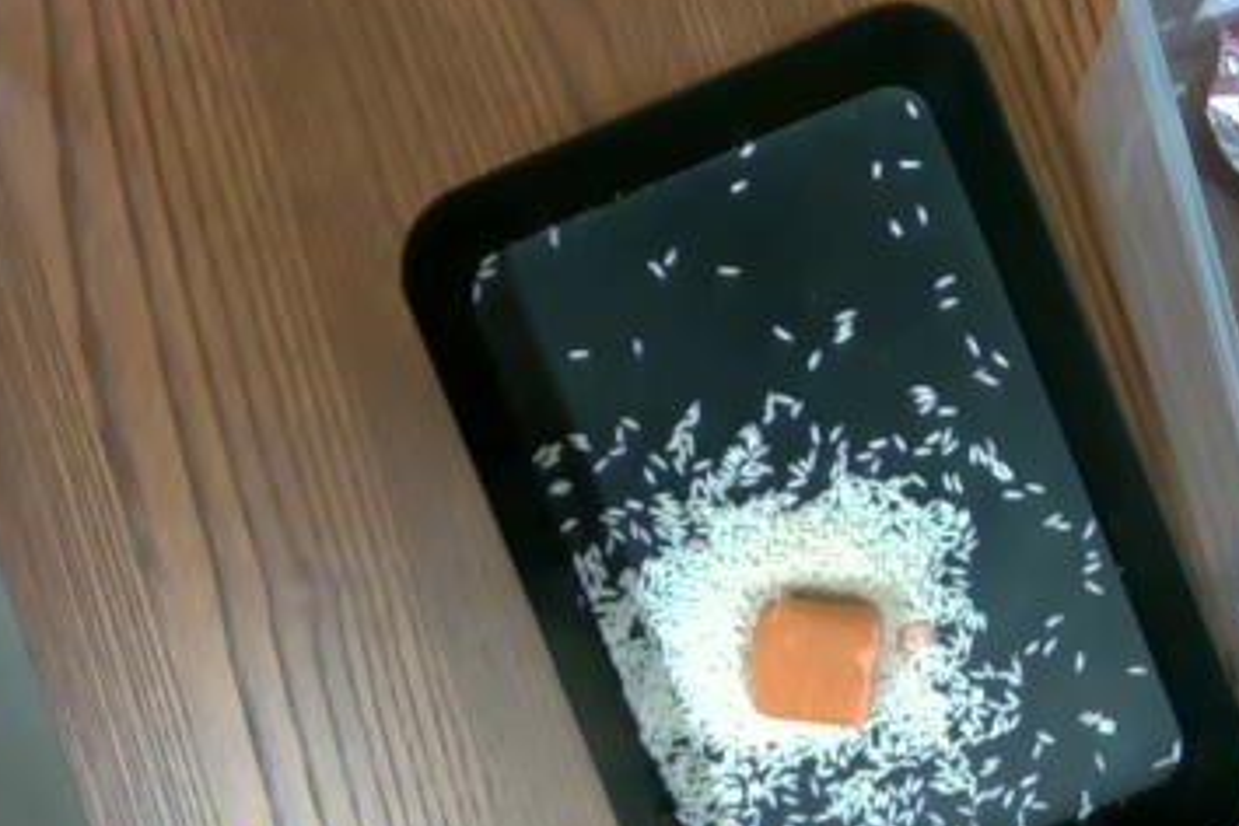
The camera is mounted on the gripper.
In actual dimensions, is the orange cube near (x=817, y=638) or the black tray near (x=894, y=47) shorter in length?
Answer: the orange cube
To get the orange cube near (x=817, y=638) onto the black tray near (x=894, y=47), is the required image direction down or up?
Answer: up
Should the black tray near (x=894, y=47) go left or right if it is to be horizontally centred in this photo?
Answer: left
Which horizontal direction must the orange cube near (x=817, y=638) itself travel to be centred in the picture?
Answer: left
